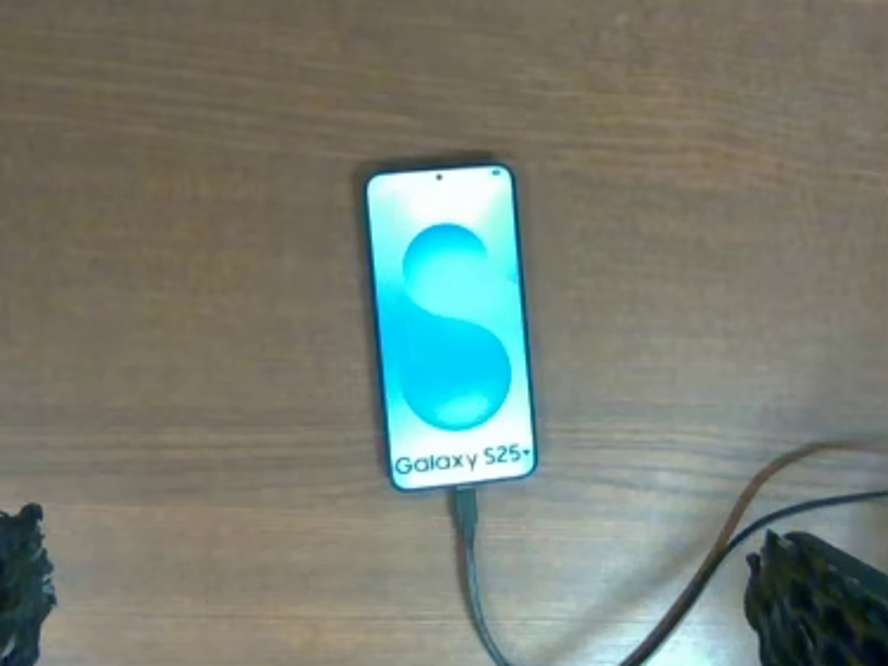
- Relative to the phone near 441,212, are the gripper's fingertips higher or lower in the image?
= lower
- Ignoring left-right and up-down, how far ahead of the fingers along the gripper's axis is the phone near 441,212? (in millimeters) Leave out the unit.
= 289
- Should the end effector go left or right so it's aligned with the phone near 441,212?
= right
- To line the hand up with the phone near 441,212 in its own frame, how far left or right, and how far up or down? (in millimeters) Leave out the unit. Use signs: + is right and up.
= [14, -59]
